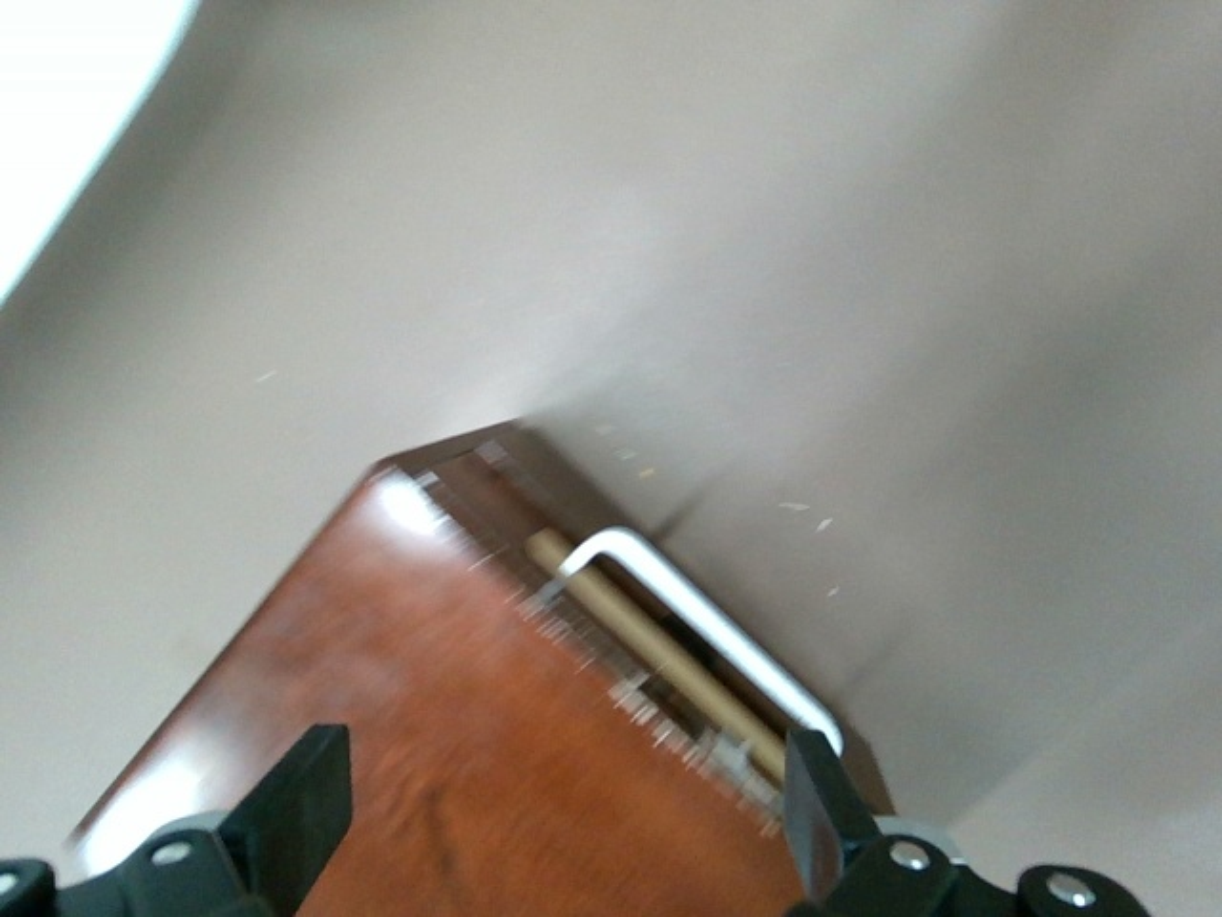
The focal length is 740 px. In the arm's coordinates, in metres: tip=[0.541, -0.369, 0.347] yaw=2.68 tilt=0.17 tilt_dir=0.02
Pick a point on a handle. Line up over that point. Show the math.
Handle: pixel (705, 614)
Going straight down, the gripper lands at: (678, 472)
Gap right in the image: about 0.023 m
Gap up in the image: about -0.042 m
Image right, in the arm's axes = (cos(yaw), sin(yaw)) = (cos(2.68), sin(2.68)) = (-0.895, 0.445)
Image up, in the arm's axes = (-sin(yaw), cos(yaw)) = (-0.445, -0.895)
Move = gap right * image right + gap up * image up = 0.023 * (-0.895, 0.445) + (-0.042) * (-0.445, -0.895) = (-0.002, 0.048) m
Target = tip + move = (0.541, -0.369) + (-0.002, 0.048) = (0.539, -0.321) m
Length of the move = sqrt((-0.002)^2 + 0.048^2) = 0.048 m
Lined up to begin with (within 0.02 m)? 0.048 >= 0.02, so no
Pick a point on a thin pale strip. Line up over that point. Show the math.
Thin pale strip: pixel (650, 640)
Going straight down, the gripper lands at: (678, 472)
Gap right in the image: about -0.003 m
Gap up in the image: about -0.056 m
Image right, in the arm's axes = (cos(yaw), sin(yaw)) = (cos(2.68), sin(2.68)) = (-0.895, 0.445)
Image up, in the arm's axes = (-sin(yaw), cos(yaw)) = (-0.445, -0.895)
Move = gap right * image right + gap up * image up = -0.003 * (-0.895, 0.445) + (-0.056) * (-0.445, -0.895) = (0.028, 0.049) m
Target = tip + move = (0.541, -0.369) + (0.028, 0.049) = (0.569, -0.320) m
Length of the move = sqrt(0.028^2 + 0.049^2) = 0.056 m
Lined up to begin with (within 0.02 m)? 0.056 >= 0.02, so no
